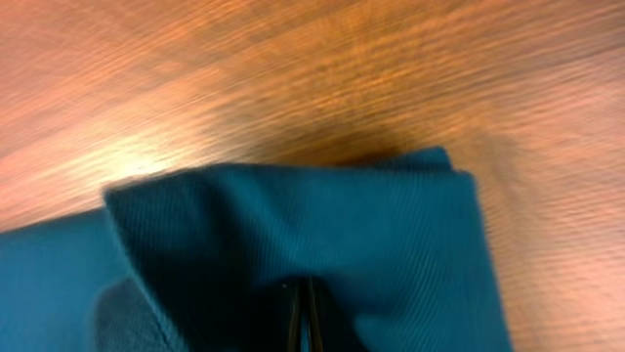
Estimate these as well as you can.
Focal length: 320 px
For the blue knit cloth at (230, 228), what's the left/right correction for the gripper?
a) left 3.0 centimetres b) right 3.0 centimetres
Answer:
a)
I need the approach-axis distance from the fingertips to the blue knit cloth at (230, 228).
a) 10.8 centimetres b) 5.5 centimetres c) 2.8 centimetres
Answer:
c)
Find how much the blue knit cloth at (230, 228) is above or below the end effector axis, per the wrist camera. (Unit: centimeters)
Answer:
Up 0.3 centimetres.
